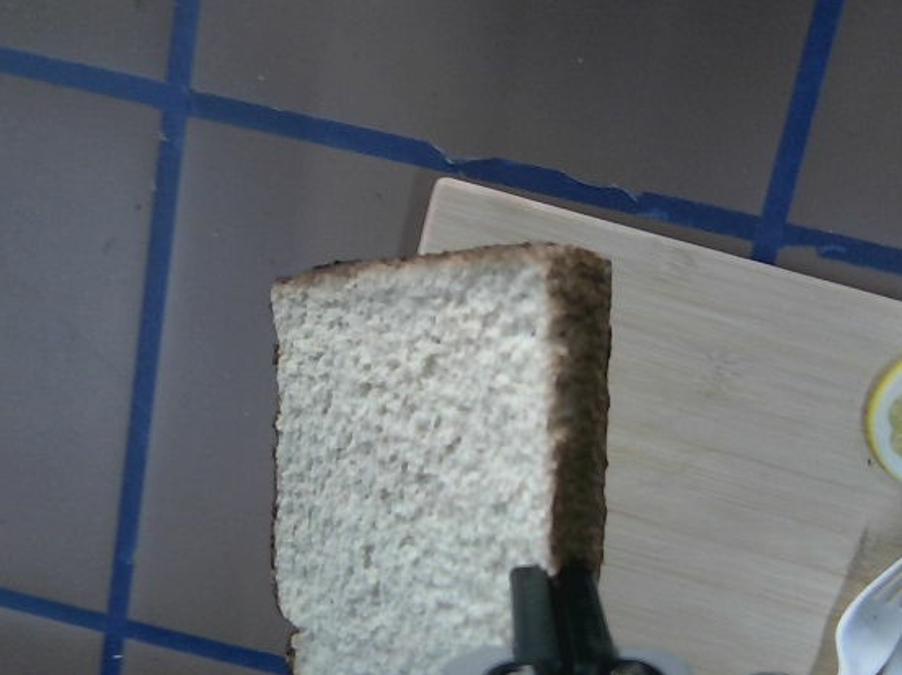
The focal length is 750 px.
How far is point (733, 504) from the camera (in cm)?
29.9
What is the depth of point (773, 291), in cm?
27.9
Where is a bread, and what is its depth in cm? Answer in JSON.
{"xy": [444, 392], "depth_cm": 16.4}
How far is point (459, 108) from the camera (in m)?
0.287
